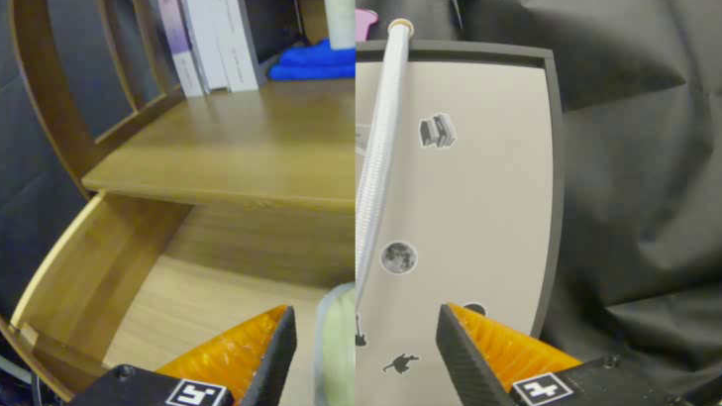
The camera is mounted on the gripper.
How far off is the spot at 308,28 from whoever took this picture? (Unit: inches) 15.1 inches.
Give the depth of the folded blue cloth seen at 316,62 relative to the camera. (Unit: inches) 11.7 inches.
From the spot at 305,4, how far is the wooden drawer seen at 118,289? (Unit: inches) 17.8 inches.
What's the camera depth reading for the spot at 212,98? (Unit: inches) 11.9 inches.
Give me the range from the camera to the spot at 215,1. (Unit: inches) 9.1 inches.
